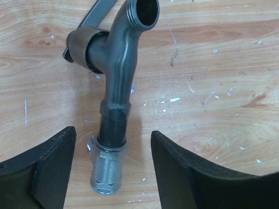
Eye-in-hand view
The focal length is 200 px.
The pipe faucet at 118,76 lies roughly 2.1 inches from the fingertips.
